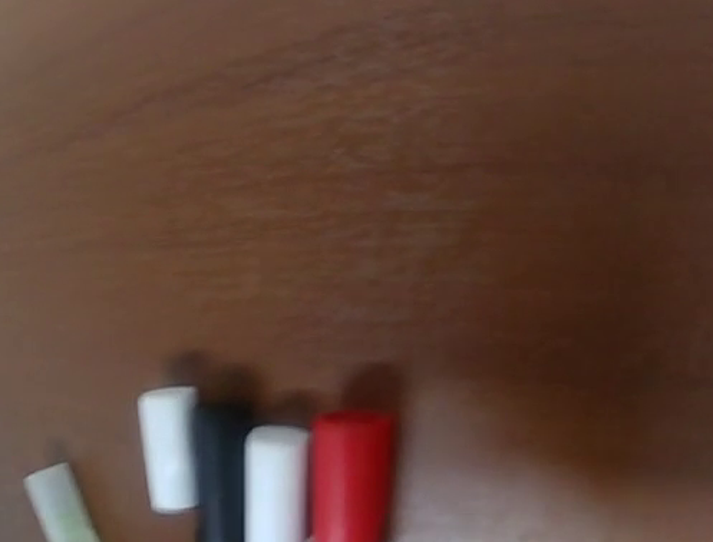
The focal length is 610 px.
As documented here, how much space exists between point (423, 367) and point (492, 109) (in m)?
0.06

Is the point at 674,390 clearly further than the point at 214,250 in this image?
No

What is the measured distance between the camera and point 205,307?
0.522ft

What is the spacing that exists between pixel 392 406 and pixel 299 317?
3.2 cm

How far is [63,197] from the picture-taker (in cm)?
18.1

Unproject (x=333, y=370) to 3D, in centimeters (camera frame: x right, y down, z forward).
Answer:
(-0.6, 2.4, 14.5)

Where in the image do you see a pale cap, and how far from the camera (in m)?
[66, 519], 0.171 m

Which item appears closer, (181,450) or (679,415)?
(679,415)

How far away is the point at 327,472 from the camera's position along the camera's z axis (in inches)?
5.11

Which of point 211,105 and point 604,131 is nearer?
point 604,131

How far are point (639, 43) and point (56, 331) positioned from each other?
190mm

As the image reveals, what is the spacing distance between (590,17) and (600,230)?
5.0 centimetres

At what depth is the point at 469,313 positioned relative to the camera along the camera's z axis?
5.24 inches

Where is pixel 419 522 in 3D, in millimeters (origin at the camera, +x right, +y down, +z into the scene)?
(16, 60, 137)

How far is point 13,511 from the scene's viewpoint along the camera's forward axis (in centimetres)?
19.7

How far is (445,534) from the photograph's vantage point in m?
0.13

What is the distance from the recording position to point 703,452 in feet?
0.37

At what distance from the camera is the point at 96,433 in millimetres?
176
